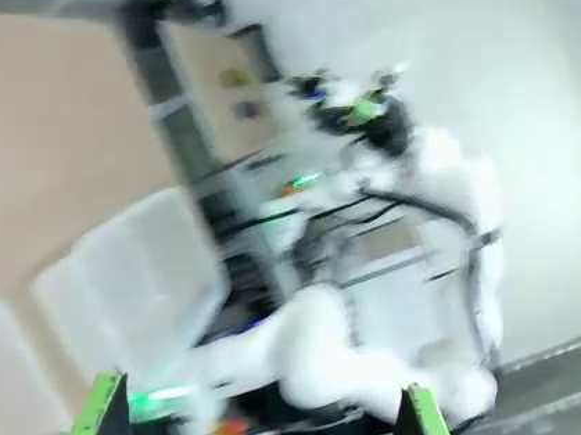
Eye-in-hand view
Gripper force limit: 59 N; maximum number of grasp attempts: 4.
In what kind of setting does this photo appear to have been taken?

An indoor robotics workspace.

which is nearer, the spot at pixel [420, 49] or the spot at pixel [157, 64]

the spot at pixel [157, 64]

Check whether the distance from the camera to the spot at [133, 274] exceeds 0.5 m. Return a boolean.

true

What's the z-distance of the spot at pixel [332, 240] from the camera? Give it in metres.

2.3 m

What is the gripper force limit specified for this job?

The specified gripper force limit is 59 N.

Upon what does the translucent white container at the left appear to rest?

A tan, flat surface.

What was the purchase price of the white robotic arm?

The price of the robotic arm cannot be determined from the photo.

